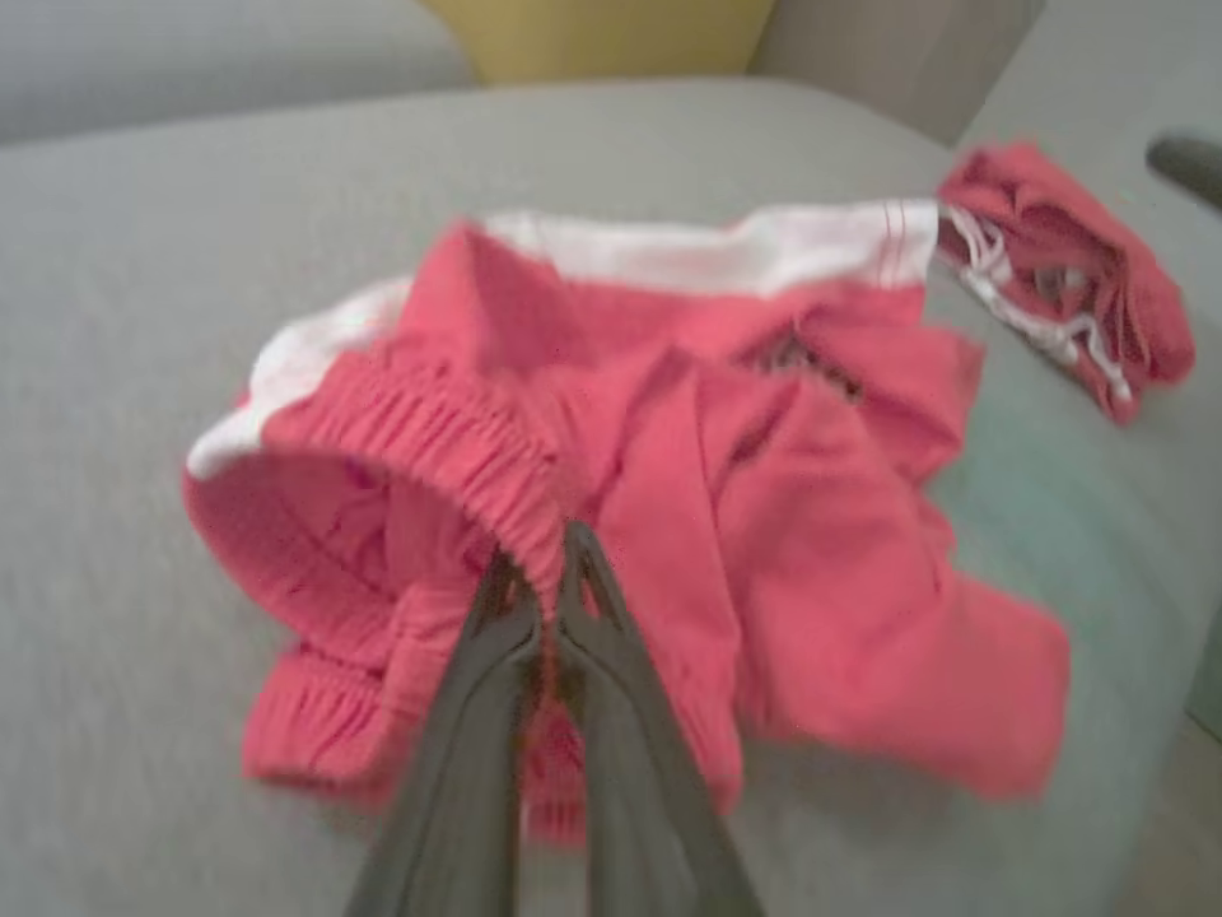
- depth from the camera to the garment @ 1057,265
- 30.2cm
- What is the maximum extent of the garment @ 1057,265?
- 15.6cm
